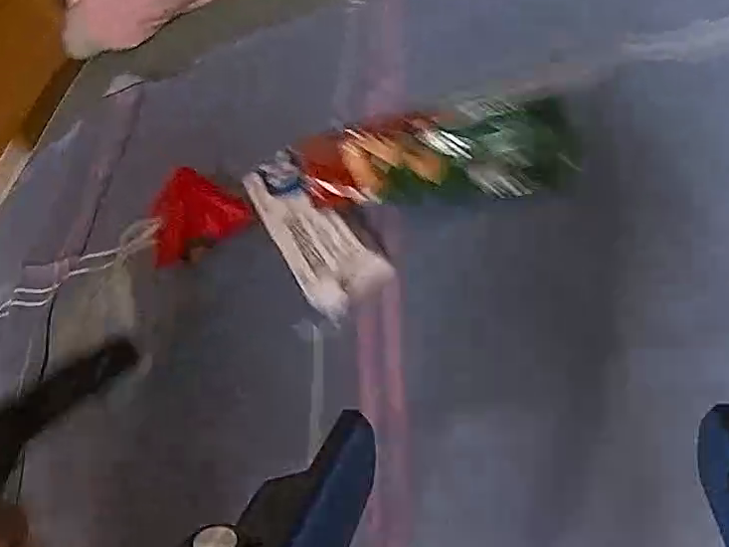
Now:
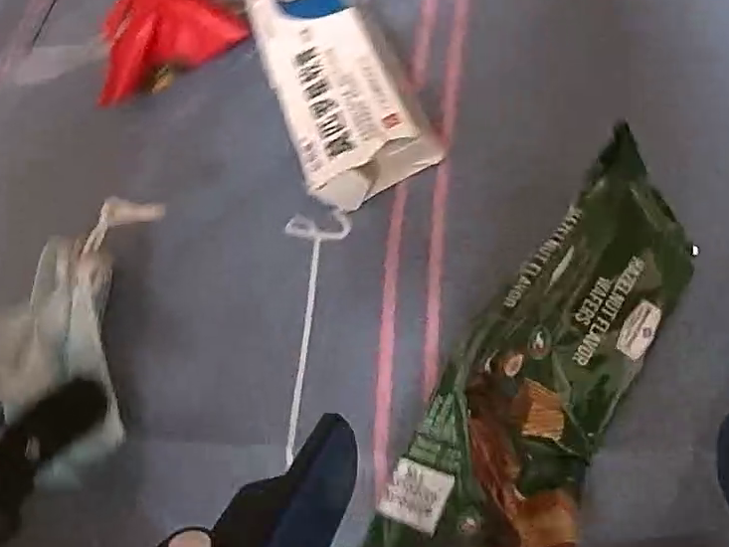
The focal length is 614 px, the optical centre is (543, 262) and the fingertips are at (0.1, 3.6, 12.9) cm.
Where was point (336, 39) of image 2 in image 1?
[310, 207]
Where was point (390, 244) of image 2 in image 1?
[370, 334]
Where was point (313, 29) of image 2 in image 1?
[294, 203]
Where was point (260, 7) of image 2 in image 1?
[255, 192]
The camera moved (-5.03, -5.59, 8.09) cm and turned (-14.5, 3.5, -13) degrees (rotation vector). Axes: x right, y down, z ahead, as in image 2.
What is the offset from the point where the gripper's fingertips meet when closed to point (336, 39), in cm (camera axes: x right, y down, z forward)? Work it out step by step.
In image 1: (310, 207)
Lens distortion: too large to triangulate
Depth by eye ≈ 21.0 cm
Right of the camera ≈ -7.7 cm
Down from the camera ≈ -8.4 cm
From the fingertips = (right, down, depth) - fingertips = (-7.7, -8.4, 21.0) - (0.1, 3.6, 12.9) = (-7.8, -12.0, 8.1) cm
Is that point where the fingertips would close? no
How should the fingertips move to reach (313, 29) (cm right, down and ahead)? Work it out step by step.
In image 1: (294, 203)
Lens distortion: too large to triangulate
Depth by eye ≈ 21.6 cm
Right of the camera ≈ -9.0 cm
Down from the camera ≈ -9.1 cm
From the fingertips = (right, down, depth) - fingertips = (-9.0, -9.1, 21.6) - (0.1, 3.6, 12.9) = (-9.1, -12.7, 8.7) cm
Is that point where the fingertips would close? no
